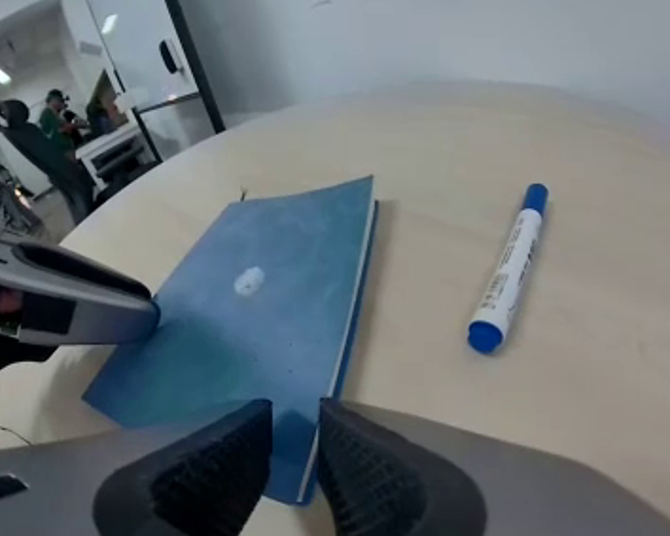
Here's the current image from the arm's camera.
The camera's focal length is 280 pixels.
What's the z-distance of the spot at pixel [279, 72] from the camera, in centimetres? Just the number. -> 93.2
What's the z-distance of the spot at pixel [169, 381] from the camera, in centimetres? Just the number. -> 13.4
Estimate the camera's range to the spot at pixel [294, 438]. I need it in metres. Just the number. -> 0.112
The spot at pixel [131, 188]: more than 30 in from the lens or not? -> no
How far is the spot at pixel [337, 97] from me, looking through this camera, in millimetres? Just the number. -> 613
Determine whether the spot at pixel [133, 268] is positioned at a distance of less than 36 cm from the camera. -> yes
